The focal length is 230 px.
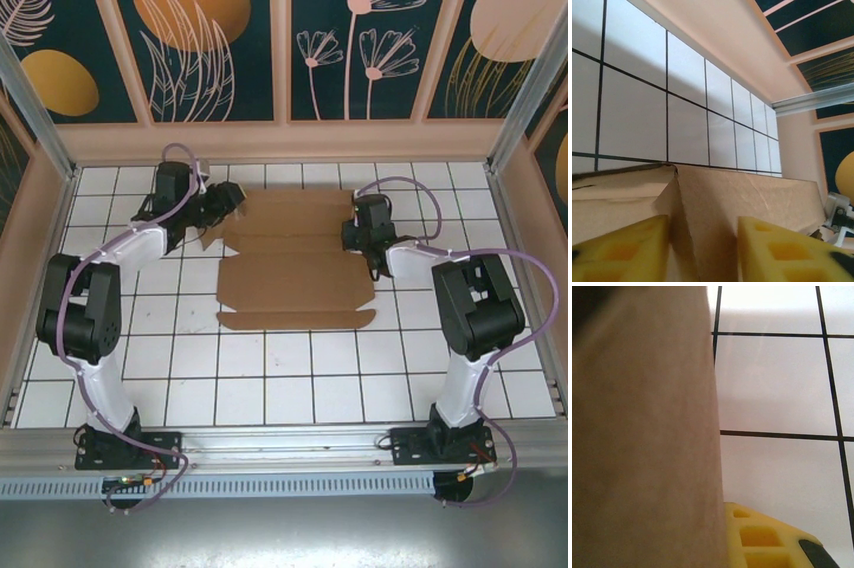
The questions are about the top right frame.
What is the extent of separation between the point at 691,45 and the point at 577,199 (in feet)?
0.994

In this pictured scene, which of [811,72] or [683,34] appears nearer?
[683,34]

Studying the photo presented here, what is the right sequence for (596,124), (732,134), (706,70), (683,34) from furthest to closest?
(732,134), (706,70), (683,34), (596,124)

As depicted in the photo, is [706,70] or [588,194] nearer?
[588,194]

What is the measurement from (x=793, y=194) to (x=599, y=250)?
0.160 meters

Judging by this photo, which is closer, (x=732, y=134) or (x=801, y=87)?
(x=732, y=134)

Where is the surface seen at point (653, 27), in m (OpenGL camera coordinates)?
(-0.083, 0.158, -0.317)

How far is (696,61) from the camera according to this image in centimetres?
39.9

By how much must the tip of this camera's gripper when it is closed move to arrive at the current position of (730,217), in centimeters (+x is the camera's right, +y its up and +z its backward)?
(1.1, 0.3, -0.3)

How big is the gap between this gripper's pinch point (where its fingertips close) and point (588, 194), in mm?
149

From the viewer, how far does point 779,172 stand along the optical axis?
2.296ft

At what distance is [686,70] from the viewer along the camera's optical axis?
37.0 cm

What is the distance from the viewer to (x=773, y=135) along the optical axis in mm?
699

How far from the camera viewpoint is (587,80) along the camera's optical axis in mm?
223

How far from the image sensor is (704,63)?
16.51 inches

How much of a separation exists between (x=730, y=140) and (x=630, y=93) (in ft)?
0.795

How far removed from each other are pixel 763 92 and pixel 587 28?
0.521 meters

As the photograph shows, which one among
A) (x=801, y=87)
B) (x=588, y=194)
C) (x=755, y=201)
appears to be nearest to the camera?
(x=755, y=201)

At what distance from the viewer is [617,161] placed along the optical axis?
0.786 feet

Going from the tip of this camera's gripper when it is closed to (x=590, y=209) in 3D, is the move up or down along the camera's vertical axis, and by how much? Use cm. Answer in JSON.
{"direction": "down", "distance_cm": 2.4}

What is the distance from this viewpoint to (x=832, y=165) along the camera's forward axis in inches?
27.97

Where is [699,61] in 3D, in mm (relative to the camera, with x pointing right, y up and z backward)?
(-24, 138, -407)

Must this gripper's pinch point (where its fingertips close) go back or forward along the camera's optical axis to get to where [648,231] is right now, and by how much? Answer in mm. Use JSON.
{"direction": "back", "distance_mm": 19}

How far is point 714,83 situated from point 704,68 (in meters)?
0.036

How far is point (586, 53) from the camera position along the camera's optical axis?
0.742ft

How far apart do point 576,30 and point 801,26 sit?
1.205ft

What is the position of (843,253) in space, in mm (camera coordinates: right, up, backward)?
(36, -31, -66)
